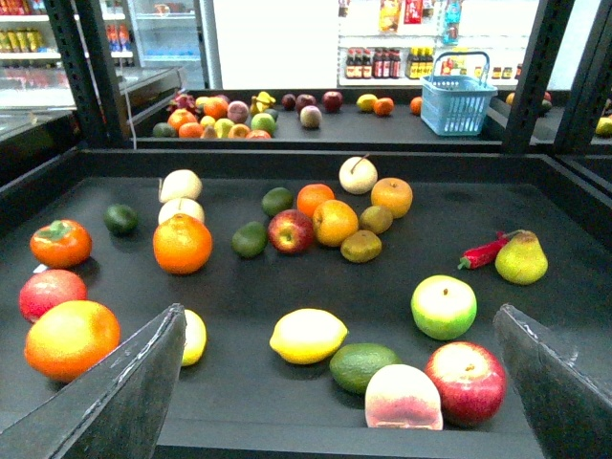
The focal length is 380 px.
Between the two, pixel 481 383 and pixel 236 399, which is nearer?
pixel 481 383

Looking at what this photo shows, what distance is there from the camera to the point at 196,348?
47.9cm

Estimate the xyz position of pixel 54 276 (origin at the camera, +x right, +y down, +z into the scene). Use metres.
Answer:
(-0.371, 0.063, 0.558)

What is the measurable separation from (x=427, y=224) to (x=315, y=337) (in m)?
0.449

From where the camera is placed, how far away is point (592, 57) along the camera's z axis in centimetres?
102.3

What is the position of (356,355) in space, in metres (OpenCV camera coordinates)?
(0.060, 0.144, 0.452)

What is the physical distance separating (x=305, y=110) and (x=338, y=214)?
0.845 m

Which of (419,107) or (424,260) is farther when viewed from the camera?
(419,107)

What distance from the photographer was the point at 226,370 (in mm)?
497

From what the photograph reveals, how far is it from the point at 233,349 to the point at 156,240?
0.836 ft

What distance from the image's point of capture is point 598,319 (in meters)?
0.571

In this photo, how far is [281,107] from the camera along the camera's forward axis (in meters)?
1.730

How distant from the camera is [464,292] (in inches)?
20.53

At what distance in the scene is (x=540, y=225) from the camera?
82.6cm

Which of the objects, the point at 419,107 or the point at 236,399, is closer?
the point at 236,399

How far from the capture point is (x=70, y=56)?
1.056 metres

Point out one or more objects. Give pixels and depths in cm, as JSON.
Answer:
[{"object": "bright yellow lemon", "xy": [308, 337], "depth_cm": 48.6}, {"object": "pear", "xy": [520, 259], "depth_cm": 61.8}, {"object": "persimmon", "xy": [61, 241], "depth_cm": 66.7}, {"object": "dark green lime", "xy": [362, 366], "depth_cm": 44.0}, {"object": "black shelf tray", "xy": [239, 407], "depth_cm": 45.2}, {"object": "green apple", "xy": [444, 306], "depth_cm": 50.6}]

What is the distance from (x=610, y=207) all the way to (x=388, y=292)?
49.8 centimetres
